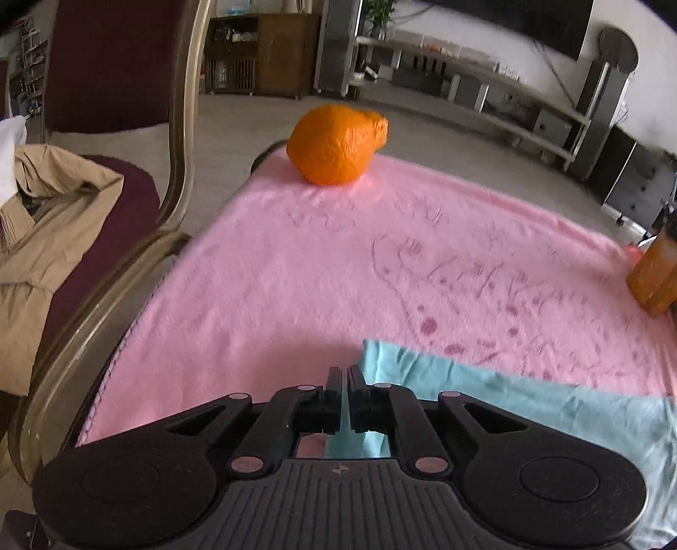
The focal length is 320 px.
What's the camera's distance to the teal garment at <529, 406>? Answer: 19.2 cm or so.
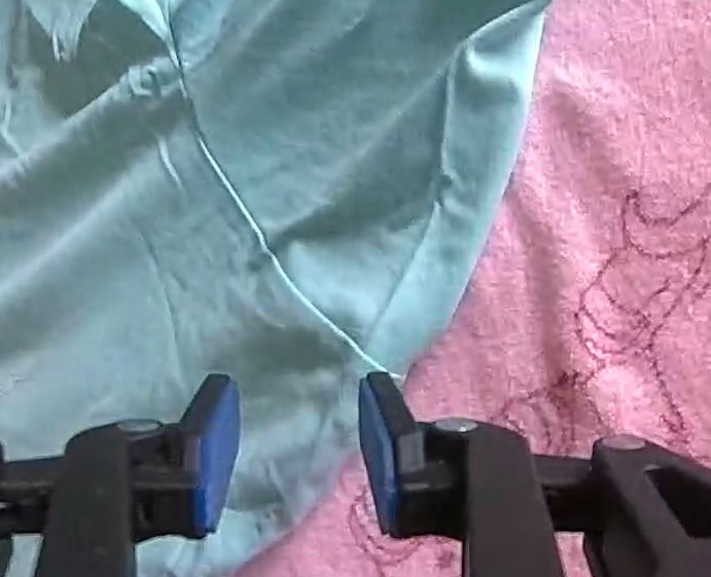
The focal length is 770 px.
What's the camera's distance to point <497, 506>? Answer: 8.0 cm or so.
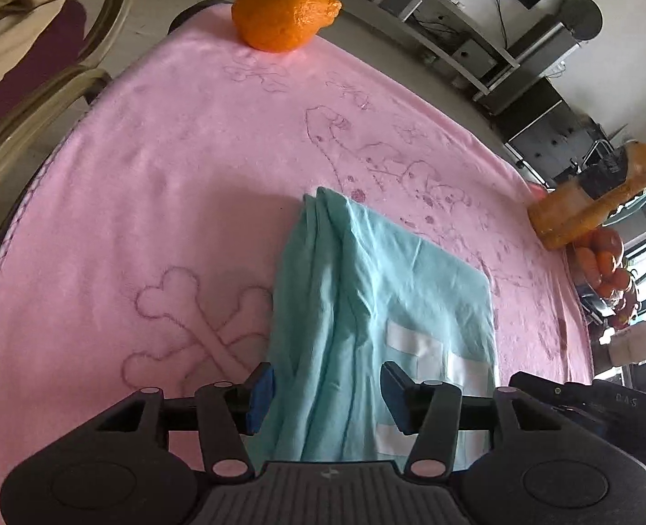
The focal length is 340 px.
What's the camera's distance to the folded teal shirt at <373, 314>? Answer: 18.9 cm or so.
